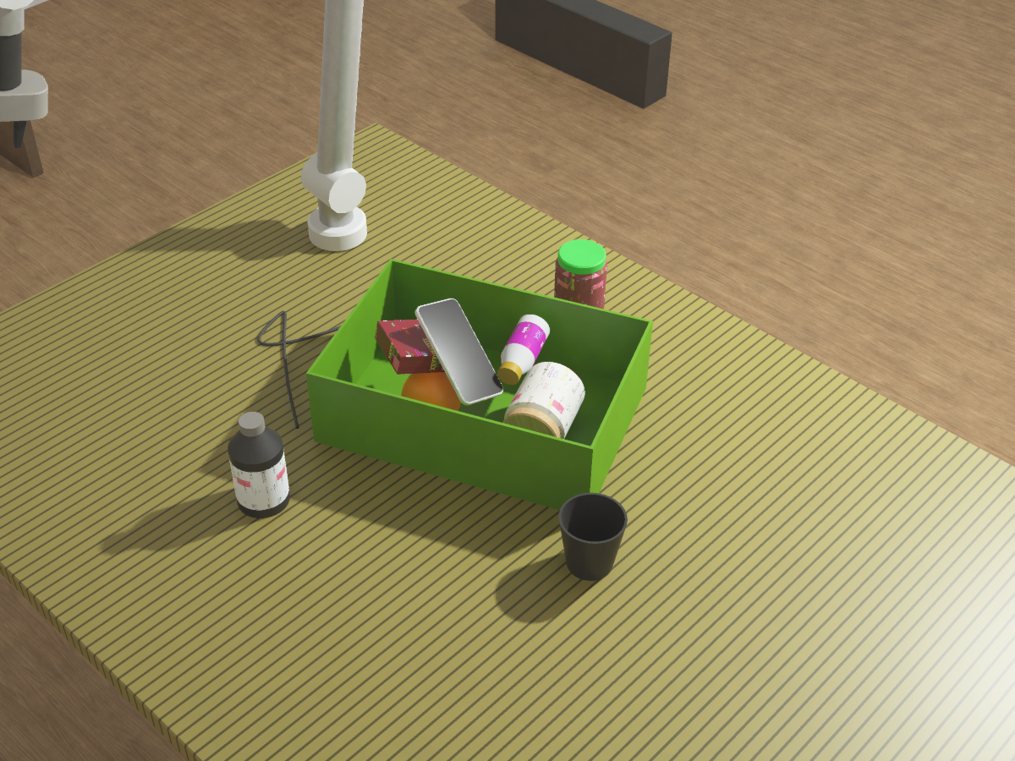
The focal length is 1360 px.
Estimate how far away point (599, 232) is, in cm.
366.6
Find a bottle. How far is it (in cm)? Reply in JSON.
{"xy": [258, 468], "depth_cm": 163.7}
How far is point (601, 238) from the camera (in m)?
3.643
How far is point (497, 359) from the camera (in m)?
1.921
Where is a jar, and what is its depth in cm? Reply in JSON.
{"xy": [546, 400], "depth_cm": 173.8}
